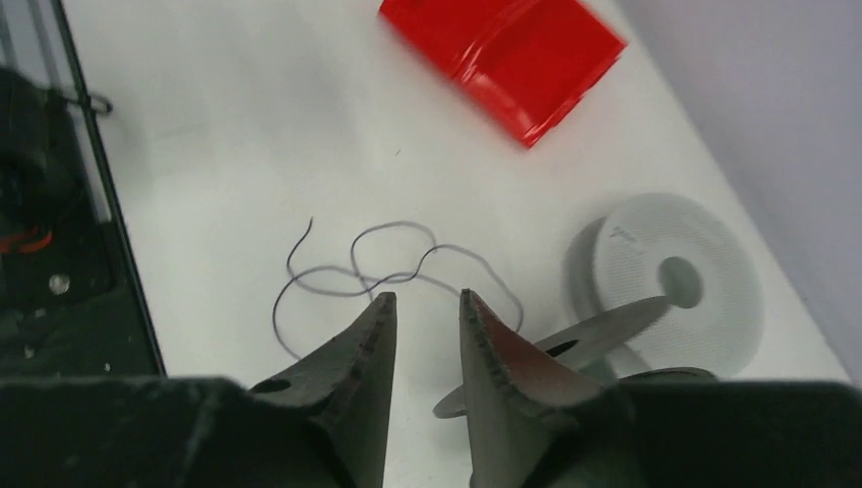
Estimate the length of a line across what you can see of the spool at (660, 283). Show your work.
True span ≈ 19.7 cm
Opposite edges: (568, 283), (759, 285)
Span in the image = √((759 - 568)² + (285 - 283)²) = 191 px
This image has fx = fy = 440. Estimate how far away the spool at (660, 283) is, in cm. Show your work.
Depth = focal length × true span / span in the image = 440 × 19.7 / 191 = 45.4 cm
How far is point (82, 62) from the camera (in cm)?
43.7
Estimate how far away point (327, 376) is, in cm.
7.8
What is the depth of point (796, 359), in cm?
52.8
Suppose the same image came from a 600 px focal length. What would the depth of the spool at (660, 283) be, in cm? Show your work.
Depth = focal length × true span / span in the image = 600 × 19.7 / 191 = 61.9 cm
